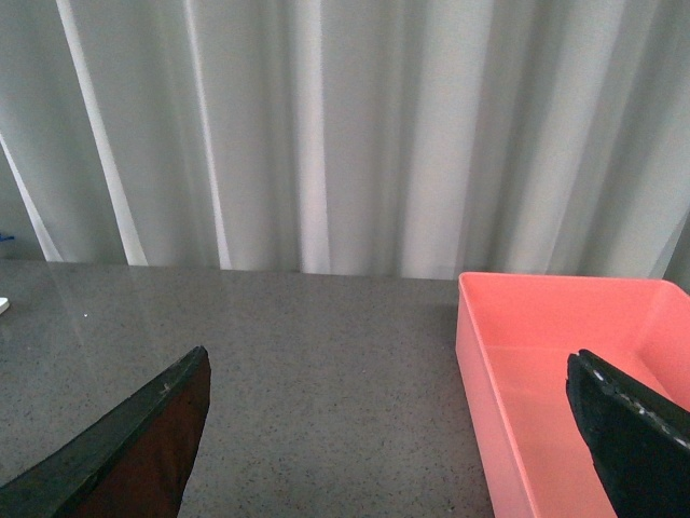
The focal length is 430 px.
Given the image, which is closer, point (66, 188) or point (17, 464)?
point (17, 464)

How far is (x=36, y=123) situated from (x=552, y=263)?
807 mm

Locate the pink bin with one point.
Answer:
[561,378]

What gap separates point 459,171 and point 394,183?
0.337ft

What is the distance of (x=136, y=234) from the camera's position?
2.293 ft

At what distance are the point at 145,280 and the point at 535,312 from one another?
1.928 ft

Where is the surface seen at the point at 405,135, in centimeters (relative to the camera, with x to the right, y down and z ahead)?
(8.8, -18.6, 62.1)

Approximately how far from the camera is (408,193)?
658 mm

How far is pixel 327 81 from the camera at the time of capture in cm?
54.9

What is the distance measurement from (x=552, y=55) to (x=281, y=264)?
512mm

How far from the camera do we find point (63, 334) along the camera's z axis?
57.3cm

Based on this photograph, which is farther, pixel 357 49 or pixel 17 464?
pixel 357 49

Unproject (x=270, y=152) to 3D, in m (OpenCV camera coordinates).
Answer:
(-0.115, -0.171, 0.658)

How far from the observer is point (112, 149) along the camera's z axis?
0.61 metres

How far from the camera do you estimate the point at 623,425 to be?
0.265ft

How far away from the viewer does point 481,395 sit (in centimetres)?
39.7

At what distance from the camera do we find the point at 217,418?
17.71 inches

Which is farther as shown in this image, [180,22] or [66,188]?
[66,188]
